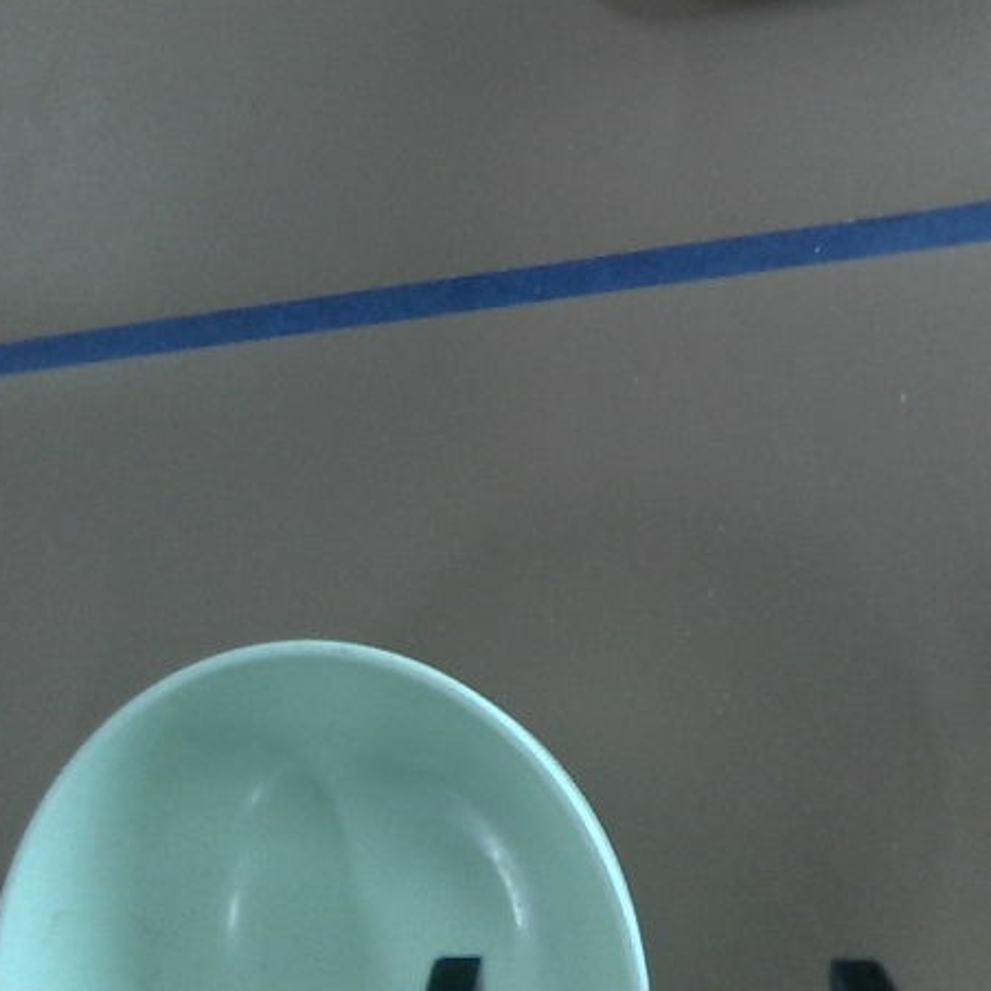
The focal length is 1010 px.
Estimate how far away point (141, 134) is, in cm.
30.4
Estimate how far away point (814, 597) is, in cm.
23.5
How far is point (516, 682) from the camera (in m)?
0.248
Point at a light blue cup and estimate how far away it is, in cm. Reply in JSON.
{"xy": [308, 814], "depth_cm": 24.6}
